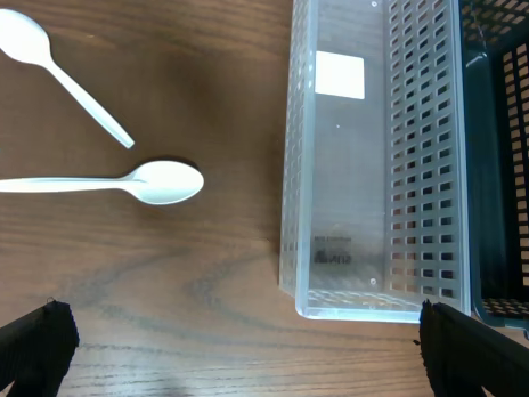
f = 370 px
Operator: Can you tell how far the black basket at <526, 158> is from the camera in inches?
Robot: I'd estimate 14.1 in.
Operator: left or right for the black basket at <526, 158>
Robot: From what I can see, right.
